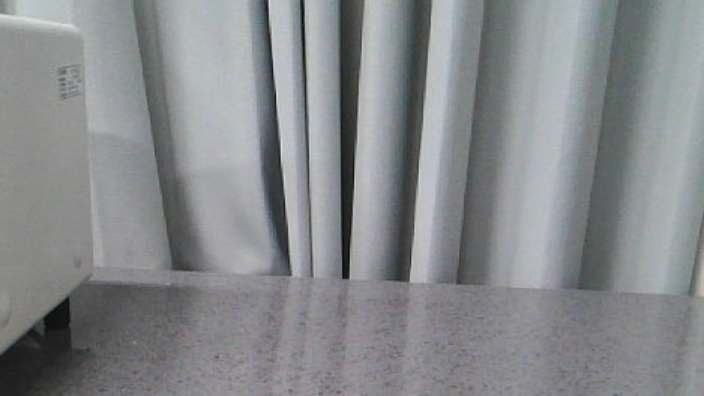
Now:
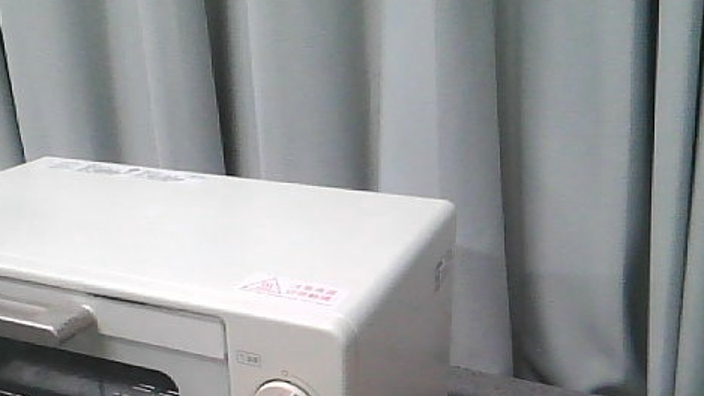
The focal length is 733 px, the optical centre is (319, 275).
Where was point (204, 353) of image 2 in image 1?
out of view
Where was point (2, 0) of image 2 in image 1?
out of view
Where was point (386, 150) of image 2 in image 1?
hidden
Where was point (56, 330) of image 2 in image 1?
out of view
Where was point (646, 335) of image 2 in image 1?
[284, 217]
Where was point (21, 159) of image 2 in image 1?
out of view
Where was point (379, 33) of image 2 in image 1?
out of view
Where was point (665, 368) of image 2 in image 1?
[302, 241]
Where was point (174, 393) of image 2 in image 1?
out of view
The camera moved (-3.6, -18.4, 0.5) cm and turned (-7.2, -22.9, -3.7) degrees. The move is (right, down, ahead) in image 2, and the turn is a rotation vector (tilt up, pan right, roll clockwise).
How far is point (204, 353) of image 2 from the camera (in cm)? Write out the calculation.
Match in image 1: out of view, so can't triangulate
Depth by eye ≈ 36.5 cm
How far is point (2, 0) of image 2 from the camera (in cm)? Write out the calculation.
Match in image 1: out of view, so can't triangulate
Depth by eye ≈ 76.9 cm
